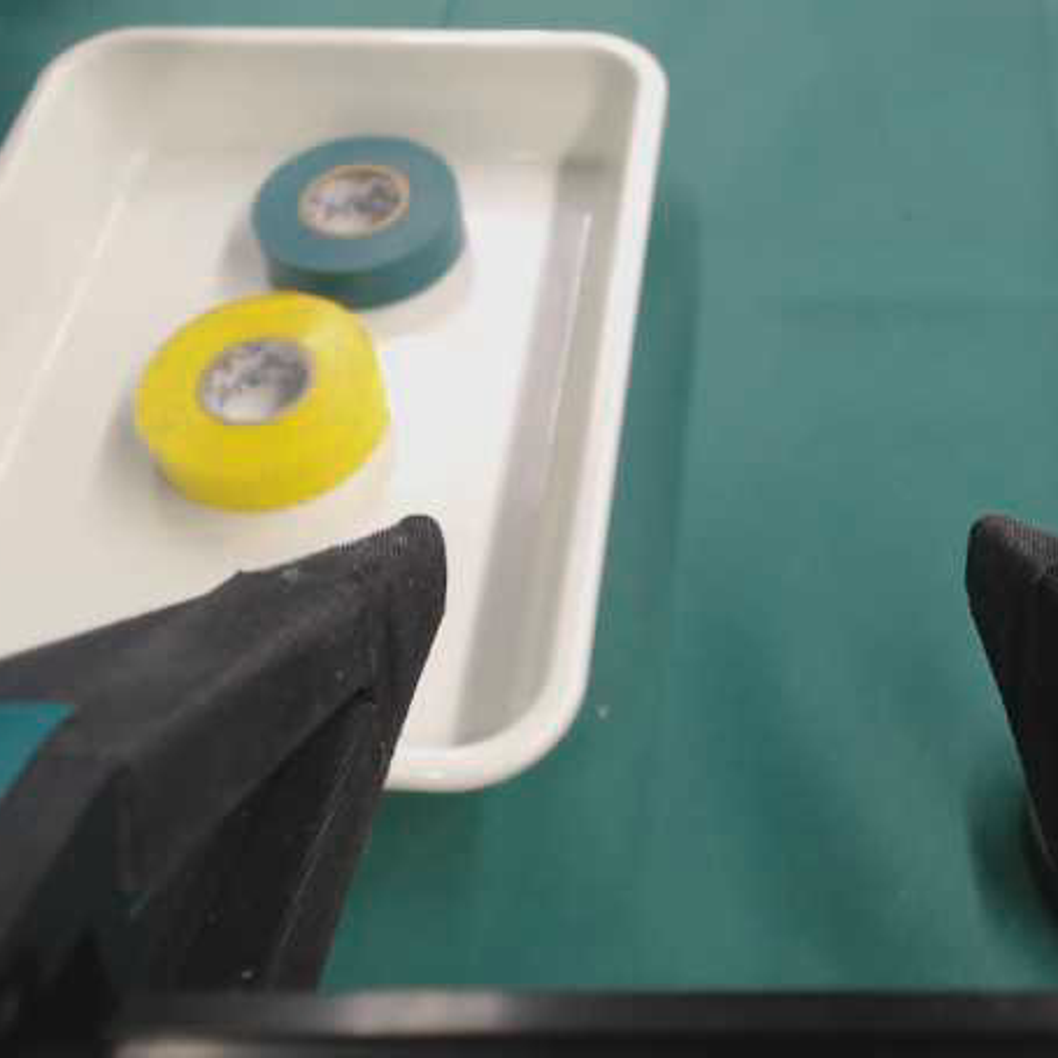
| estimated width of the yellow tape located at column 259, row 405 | 3.0 in |
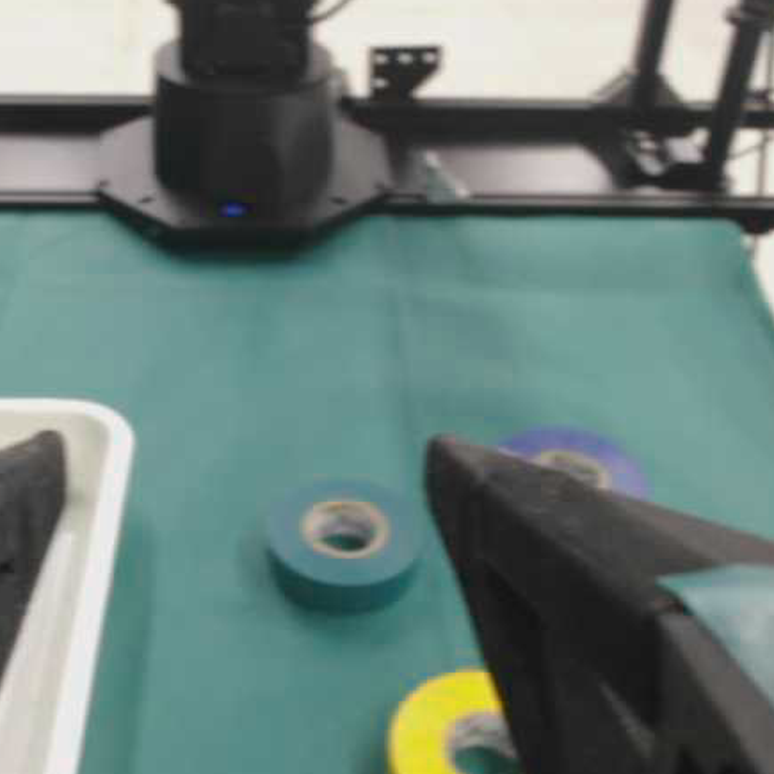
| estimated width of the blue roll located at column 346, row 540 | 2.7 in |
